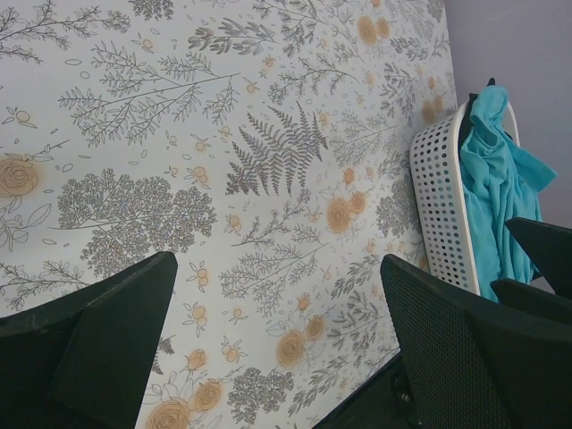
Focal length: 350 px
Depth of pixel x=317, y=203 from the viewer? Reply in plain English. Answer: It's roughly 426mm from the lens.
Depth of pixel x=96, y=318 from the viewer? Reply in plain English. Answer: It's roughly 87mm from the lens.
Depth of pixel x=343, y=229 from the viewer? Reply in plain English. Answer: It's roughly 454mm from the lens.
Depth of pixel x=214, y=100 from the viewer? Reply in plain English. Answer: It's roughly 341mm from the lens.
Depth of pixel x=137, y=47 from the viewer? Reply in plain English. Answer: It's roughly 296mm from the lens.
